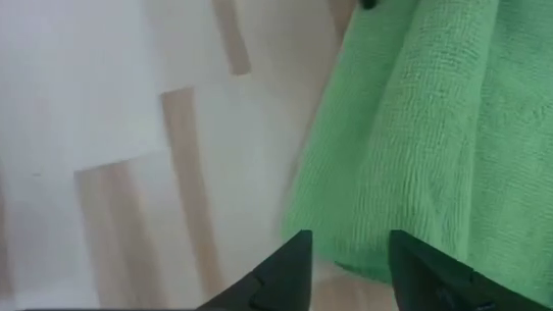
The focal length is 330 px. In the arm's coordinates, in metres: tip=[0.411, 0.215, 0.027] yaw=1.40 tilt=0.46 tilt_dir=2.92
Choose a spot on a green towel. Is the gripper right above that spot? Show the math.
Green towel: pixel (505, 128)
Where the gripper would land: (347, 238)
Gap right in the image ≈ 0.075 m
Gap up in the image ≈ 0.048 m
Image right, in the arm's axes = (cos(yaw), sin(yaw)) = (cos(1.40), sin(1.40)) = (0.170, 0.985)
Image up, in the arm's axes = (-sin(yaw), cos(yaw)) = (-0.985, 0.170)
Move = gap right · image right + gap up · image up = 0.075 · (0.170, 0.985) + 0.048 · (-0.985, 0.170) = (-0.035, 0.082) m
Target = tip + move = (0.411, 0.215) + (-0.035, 0.082) = (0.376, 0.297) m
Length of the move = √((-0.035)² + 0.082²) = 0.089 m
Lined up (within 0.02 m)? 0.089 ≥ 0.02, so no
